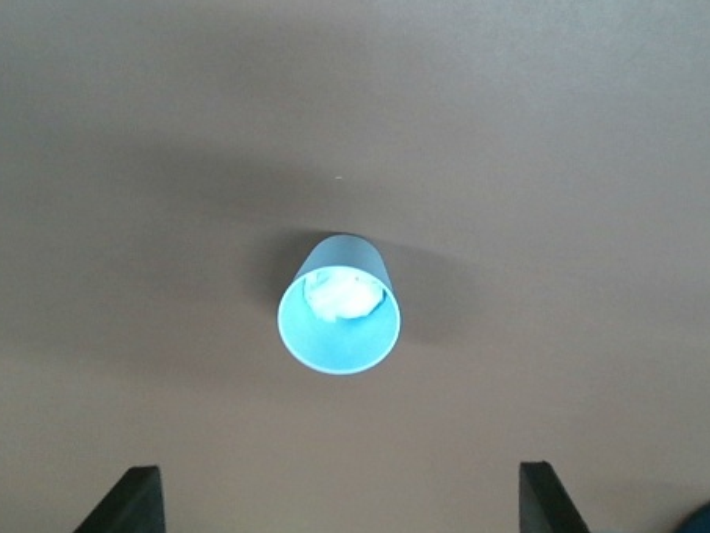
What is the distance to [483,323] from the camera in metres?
0.47

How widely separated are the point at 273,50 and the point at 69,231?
0.21 m

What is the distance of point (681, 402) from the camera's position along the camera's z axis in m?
0.48

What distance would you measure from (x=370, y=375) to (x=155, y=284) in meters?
0.18

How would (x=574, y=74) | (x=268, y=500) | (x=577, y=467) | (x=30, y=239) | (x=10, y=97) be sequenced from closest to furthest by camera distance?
(x=574, y=74)
(x=10, y=97)
(x=30, y=239)
(x=577, y=467)
(x=268, y=500)

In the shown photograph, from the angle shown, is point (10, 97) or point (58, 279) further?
point (58, 279)

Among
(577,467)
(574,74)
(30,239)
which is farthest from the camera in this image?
(577,467)

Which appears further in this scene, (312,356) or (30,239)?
(30,239)

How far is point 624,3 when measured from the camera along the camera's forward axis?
37.0 cm

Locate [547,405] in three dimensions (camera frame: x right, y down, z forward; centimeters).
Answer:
(15.9, 11.4, 49.6)

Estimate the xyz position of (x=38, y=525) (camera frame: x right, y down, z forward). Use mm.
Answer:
(-303, 249, 598)

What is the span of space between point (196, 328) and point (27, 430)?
0.20 metres

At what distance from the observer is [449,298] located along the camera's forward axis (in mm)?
464

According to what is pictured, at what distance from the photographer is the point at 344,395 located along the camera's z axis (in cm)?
50.8

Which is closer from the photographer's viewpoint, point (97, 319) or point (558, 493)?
point (558, 493)

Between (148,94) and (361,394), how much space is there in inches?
11.10

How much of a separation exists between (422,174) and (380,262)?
0.07 m

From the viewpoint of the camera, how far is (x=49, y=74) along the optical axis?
419 mm

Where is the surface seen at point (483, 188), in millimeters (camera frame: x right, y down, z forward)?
(92, -55, 426)

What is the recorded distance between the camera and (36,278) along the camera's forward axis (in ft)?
1.59

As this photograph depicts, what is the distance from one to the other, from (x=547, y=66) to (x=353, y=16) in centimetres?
13.1

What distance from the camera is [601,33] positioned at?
378mm

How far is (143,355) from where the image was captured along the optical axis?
19.97 inches
